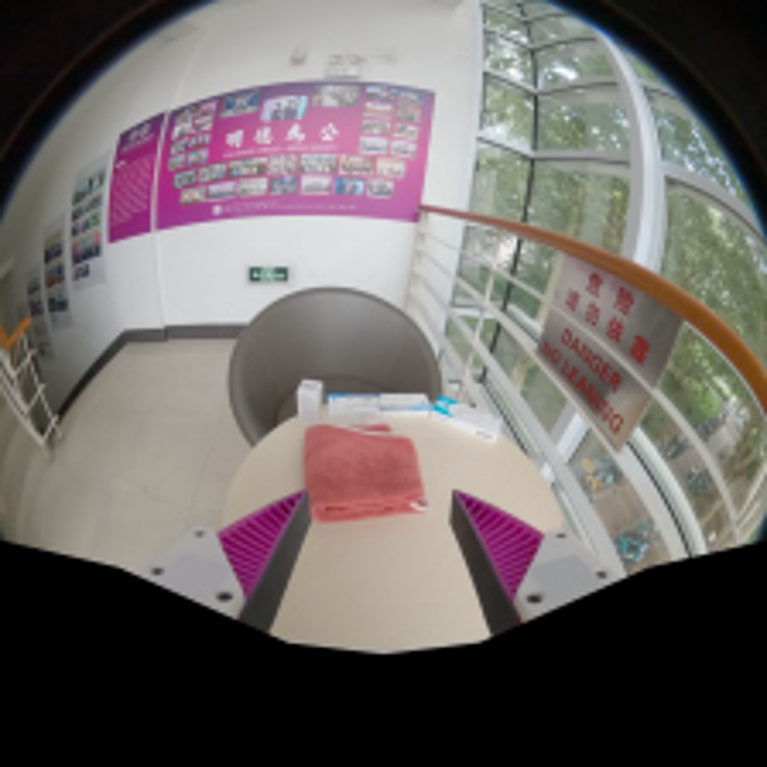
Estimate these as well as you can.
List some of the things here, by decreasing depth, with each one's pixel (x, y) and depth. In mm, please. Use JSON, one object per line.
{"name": "green exit sign", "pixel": [265, 275], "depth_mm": 2156}
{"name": "gray chair", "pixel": [347, 340], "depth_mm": 1229}
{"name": "white small box", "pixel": [388, 402], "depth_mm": 649}
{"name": "white small box", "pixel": [453, 412], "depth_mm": 638}
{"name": "white small box", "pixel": [344, 409], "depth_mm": 620}
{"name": "white small box", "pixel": [309, 398], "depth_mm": 569}
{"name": "red folded towel", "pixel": [350, 474], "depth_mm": 448}

